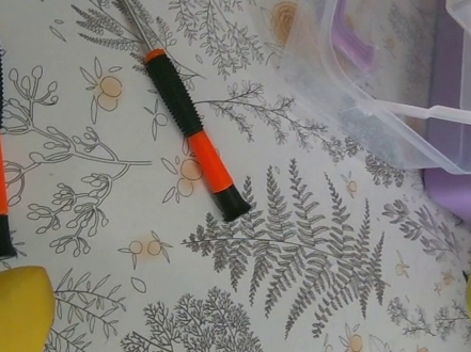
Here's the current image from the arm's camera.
Nudging the black-orange handle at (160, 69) sideways with fingers on its left side in the camera's view: toward the gripper or away from the gripper? -> toward the gripper
To push the black-orange handle off the farther of the photo's left and right edges, which side of it do I poke, left or right? -> left
